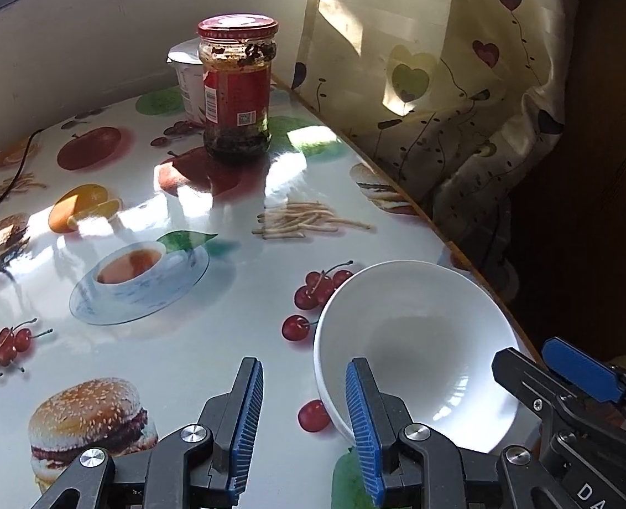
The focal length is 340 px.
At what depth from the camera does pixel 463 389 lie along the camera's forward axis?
6.40 inches

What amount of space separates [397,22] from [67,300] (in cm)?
44.5

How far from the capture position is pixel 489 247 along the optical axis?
0.60 m

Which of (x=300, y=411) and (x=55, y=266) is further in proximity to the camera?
(x=55, y=266)

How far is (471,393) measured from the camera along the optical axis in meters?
0.16

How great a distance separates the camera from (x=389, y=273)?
177 millimetres

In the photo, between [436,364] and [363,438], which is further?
[436,364]

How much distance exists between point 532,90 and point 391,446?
514 millimetres

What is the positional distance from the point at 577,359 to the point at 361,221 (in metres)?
0.20

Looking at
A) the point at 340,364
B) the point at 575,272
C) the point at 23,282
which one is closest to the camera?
the point at 340,364

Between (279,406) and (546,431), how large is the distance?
14.2cm

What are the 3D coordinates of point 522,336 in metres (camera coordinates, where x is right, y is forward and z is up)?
(0.171, 0.233, -0.063)

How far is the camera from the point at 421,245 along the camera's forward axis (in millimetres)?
272

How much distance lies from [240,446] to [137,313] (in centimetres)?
16.6

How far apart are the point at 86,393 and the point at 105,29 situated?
44.1 centimetres

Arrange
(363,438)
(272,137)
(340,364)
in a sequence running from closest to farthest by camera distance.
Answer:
(363,438) < (340,364) < (272,137)

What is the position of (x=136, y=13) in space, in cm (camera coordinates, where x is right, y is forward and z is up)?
(-23.0, 32.5, 33.0)

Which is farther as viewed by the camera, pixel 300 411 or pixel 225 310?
pixel 225 310

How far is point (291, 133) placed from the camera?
1.172 feet

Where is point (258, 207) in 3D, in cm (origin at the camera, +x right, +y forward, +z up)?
(-4.5, 27.8, 3.9)

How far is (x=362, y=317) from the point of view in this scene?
16.9 cm

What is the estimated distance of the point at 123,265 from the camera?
0.23 metres

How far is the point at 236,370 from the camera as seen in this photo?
19.1cm
